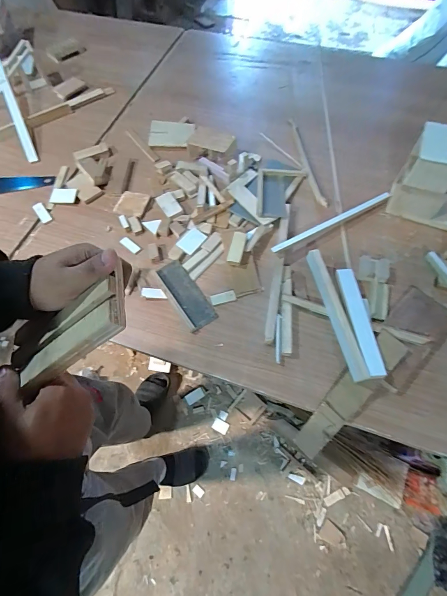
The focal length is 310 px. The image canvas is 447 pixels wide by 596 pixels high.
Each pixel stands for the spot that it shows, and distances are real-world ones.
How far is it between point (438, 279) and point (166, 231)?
62.7 cm

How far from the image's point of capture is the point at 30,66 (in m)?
1.08

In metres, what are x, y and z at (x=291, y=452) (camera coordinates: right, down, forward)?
(0.261, 0.594, 1.204)

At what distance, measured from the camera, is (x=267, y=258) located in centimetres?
73.3

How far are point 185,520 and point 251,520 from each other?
237mm

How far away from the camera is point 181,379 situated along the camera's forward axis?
53.44 inches

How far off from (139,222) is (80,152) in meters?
0.32

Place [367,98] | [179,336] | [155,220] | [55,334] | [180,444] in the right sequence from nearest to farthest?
1. [55,334]
2. [179,336]
3. [155,220]
4. [367,98]
5. [180,444]

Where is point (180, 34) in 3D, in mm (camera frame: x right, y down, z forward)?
(-169, -1025, 1220)

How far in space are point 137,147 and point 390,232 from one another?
0.73 meters

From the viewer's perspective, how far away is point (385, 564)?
3.491ft

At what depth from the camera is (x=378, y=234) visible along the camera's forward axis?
747 millimetres

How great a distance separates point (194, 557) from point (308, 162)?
4.410 ft

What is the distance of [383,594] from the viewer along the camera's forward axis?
3.381ft

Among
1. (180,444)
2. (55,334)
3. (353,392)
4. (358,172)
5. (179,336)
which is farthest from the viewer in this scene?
(180,444)

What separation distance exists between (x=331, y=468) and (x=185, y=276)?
3.087ft

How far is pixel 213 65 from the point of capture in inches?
45.28

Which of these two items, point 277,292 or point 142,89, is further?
point 142,89

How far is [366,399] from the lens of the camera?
57.0 cm

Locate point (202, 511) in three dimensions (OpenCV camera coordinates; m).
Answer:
(-0.076, 0.781, 1.147)

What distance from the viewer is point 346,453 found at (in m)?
1.12

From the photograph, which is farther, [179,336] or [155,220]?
[155,220]

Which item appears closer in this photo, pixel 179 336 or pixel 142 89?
pixel 179 336
